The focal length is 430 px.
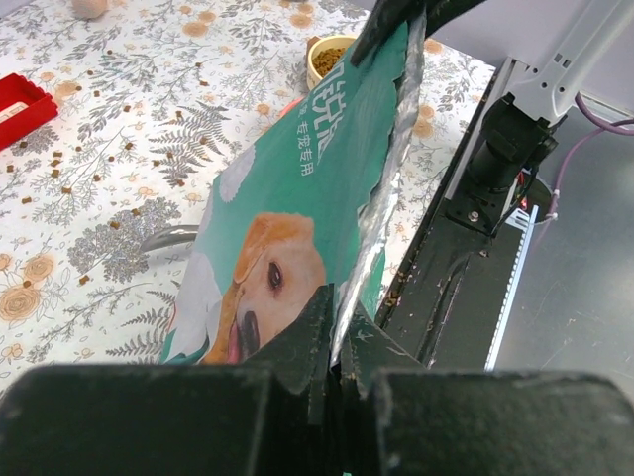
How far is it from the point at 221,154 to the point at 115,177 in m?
0.14

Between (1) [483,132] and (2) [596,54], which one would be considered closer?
(2) [596,54]

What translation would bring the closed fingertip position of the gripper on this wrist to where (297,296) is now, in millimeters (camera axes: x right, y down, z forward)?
(-14, 3, 20)

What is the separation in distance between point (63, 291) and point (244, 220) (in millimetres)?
330

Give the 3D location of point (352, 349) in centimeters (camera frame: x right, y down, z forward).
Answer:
(0.8, 2.3, 8.9)

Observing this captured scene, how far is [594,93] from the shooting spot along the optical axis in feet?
2.44

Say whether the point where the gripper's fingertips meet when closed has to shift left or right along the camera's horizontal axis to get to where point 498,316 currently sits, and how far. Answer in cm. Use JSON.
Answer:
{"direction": "right", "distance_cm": 21.4}

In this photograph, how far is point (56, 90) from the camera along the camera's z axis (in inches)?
24.14

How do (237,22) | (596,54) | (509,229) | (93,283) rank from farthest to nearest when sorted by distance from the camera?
(237,22) > (509,229) > (93,283) > (596,54)

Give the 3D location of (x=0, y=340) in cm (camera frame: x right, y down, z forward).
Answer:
(-31.3, 10.2, 43.6)

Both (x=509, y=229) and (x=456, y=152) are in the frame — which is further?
(x=456, y=152)

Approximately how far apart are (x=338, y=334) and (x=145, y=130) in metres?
0.57

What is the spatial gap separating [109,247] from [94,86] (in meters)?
0.27

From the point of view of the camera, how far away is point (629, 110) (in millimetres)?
733

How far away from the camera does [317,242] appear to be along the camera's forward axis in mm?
168

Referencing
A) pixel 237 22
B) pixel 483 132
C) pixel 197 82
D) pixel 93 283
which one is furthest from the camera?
pixel 237 22

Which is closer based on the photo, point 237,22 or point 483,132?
point 483,132

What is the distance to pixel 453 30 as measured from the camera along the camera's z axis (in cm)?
79.6

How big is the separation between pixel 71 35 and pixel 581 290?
2.718 ft

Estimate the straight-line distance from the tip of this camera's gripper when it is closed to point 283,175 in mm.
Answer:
87

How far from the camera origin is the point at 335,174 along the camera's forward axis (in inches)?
6.84

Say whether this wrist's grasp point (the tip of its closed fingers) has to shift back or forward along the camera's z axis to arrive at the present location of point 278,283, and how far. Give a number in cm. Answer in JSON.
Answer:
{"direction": "forward", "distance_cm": 3.7}

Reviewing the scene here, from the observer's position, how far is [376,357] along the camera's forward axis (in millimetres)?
84

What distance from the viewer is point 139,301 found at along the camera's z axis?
470 mm

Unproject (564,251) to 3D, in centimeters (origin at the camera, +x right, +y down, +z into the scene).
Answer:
(33.9, 1.8, 56.1)

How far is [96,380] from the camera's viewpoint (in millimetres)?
34

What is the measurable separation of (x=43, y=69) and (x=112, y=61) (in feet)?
0.30
